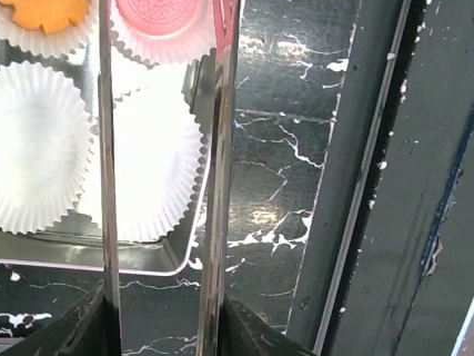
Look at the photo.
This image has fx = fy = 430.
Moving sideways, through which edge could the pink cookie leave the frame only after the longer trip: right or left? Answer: right
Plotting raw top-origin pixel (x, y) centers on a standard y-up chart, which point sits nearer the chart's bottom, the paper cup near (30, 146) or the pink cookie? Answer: the pink cookie
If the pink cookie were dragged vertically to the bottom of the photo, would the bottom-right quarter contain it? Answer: no
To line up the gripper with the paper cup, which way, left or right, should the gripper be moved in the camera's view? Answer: left
